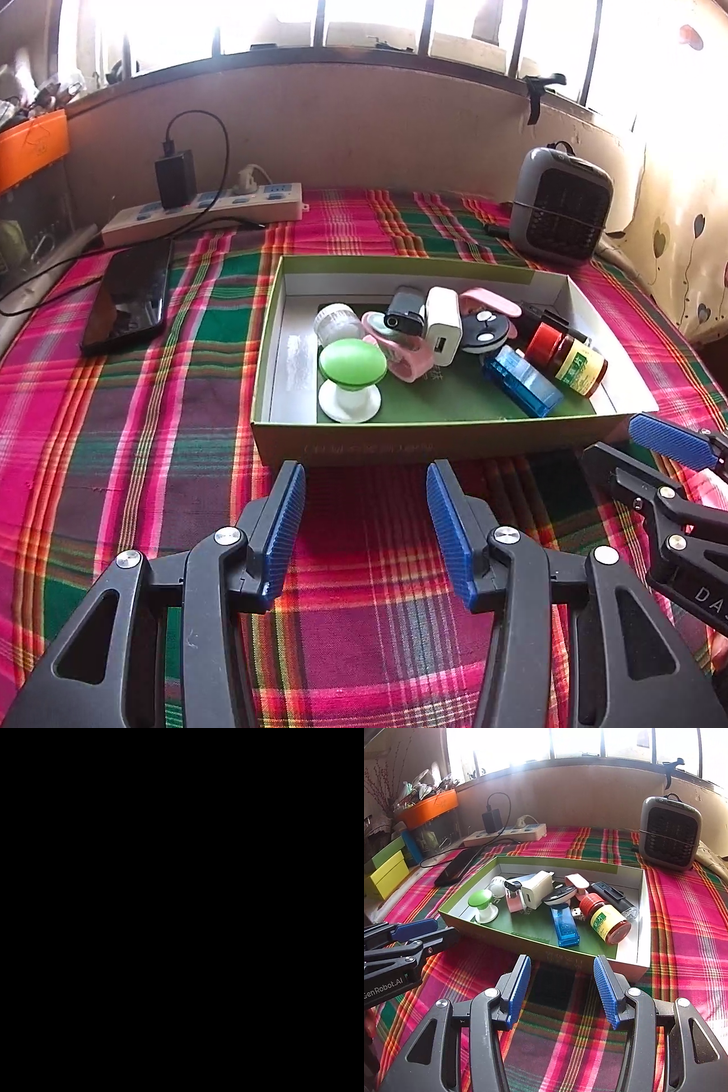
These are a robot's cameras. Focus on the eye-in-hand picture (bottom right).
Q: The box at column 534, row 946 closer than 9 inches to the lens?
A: yes
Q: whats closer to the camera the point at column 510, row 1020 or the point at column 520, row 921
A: the point at column 510, row 1020
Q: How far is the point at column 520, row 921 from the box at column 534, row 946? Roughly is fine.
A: approximately 3 inches
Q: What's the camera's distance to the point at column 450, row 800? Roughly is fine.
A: approximately 18 inches
